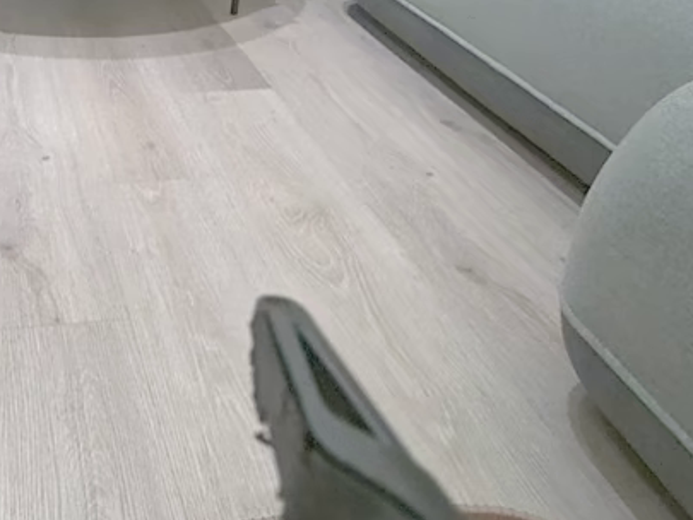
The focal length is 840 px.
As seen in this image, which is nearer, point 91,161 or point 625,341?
point 625,341

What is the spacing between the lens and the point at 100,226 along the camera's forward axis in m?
1.045

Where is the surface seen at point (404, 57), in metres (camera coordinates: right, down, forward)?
(0.104, -0.393, 1.673)

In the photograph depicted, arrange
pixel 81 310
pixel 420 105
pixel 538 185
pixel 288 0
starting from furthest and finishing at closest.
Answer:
pixel 288 0 → pixel 420 105 → pixel 538 185 → pixel 81 310

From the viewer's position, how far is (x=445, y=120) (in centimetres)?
144.6

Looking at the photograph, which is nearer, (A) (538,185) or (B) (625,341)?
(B) (625,341)

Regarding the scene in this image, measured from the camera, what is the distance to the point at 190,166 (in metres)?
1.210

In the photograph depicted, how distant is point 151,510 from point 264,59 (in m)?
1.085

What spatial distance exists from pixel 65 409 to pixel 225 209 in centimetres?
42.4

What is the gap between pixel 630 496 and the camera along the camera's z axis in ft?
2.701

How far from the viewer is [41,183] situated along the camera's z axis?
1.110 meters

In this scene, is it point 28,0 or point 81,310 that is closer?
point 81,310

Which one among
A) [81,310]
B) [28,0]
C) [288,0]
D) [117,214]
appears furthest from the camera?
[288,0]

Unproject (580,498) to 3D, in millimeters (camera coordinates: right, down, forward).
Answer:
(194, 206, 812)

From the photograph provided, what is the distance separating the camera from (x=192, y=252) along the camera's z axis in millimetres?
1031

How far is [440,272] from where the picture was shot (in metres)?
1.072

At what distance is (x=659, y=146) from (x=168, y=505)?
19.44 inches

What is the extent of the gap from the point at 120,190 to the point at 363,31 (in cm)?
82.3

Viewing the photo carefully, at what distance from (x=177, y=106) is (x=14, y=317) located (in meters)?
0.607

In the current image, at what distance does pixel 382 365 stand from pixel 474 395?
0.302 ft

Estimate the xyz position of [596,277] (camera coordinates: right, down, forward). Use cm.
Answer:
(20.2, 1.3, 78.9)

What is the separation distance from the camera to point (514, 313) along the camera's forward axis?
1.023 meters

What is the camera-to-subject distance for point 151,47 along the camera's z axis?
159.8 cm
